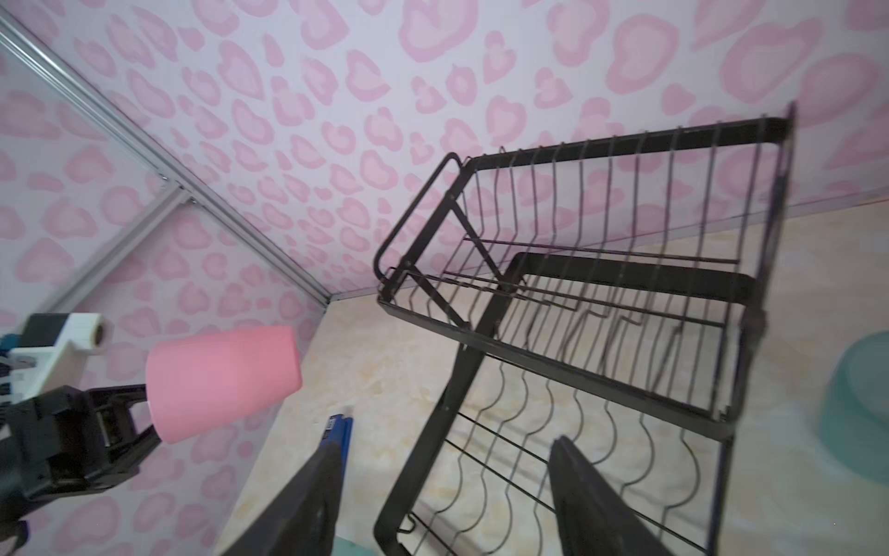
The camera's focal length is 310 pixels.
the pink cup at pixel (222, 381) - width (m): 0.070
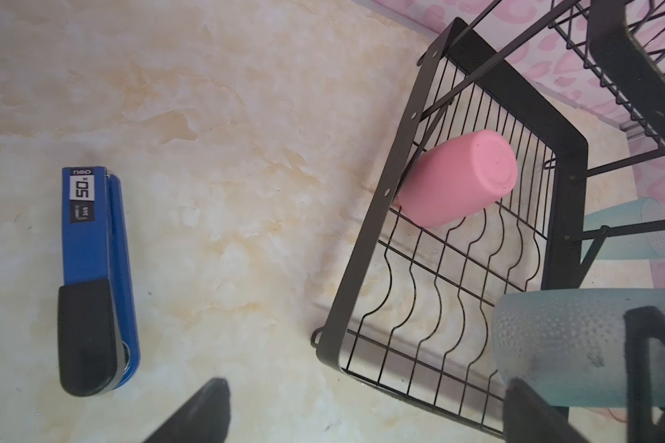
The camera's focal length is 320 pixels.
the blue stapler at pixel (92, 277) - width (m): 0.049
